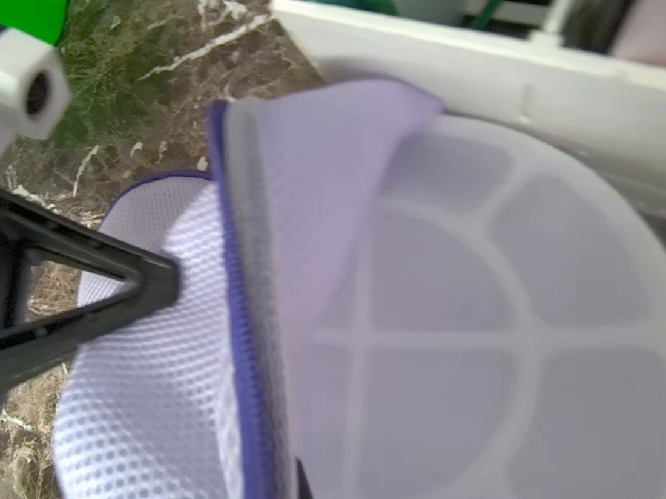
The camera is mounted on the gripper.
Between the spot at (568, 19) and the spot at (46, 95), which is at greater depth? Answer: Given the spot at (568, 19) and the spot at (46, 95), the farther one from the lens is the spot at (46, 95).
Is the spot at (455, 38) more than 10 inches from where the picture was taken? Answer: No.
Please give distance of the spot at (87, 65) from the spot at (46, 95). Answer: Going straight from the spot at (87, 65) to the spot at (46, 95) covers 6.8 inches.
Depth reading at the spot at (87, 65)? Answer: In this image, the depth of the spot at (87, 65) is roughly 11.6 inches.
